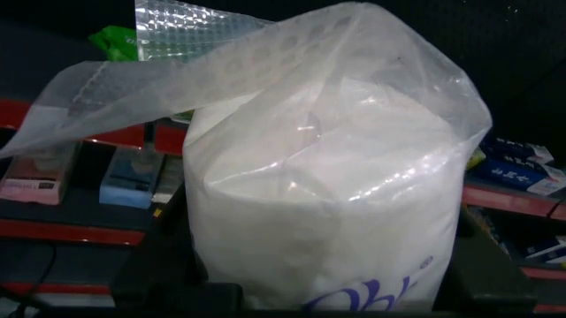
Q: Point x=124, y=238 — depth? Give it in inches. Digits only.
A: 26.7
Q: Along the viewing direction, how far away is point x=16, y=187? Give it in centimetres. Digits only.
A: 61.0
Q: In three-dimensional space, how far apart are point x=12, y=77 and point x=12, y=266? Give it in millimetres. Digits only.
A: 806
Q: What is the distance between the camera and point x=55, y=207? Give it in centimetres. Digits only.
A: 64.1
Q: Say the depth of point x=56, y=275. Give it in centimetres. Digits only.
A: 86.8
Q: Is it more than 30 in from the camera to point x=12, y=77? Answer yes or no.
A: no
